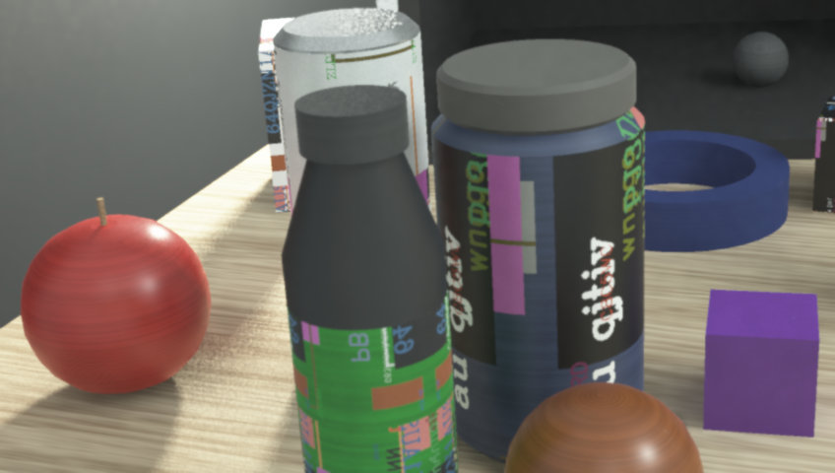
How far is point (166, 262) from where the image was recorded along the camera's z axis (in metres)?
0.480

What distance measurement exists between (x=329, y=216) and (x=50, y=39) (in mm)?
660

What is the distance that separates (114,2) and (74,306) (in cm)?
59.6

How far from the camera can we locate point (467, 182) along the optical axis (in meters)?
0.401

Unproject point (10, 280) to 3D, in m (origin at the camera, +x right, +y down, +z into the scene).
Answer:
(-0.287, 0.031, 0.922)

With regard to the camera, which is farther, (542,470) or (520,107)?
(520,107)

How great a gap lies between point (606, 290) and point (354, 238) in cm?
10.1

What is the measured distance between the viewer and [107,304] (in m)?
0.466

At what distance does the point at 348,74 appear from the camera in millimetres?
449

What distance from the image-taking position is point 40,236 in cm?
95.1

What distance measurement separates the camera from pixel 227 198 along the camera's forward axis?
0.701 metres

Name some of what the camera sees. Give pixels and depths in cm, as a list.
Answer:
- bottle (366, 294): 34.5 cm
- jar (539, 227): 39.6 cm

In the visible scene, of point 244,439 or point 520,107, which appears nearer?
point 520,107

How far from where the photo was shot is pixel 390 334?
13.79 inches

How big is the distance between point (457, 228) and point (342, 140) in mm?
83

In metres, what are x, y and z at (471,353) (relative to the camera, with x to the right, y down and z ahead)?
(0.017, 0.038, 0.424)

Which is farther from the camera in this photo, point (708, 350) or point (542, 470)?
point (708, 350)

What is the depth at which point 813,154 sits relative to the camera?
2.296 ft
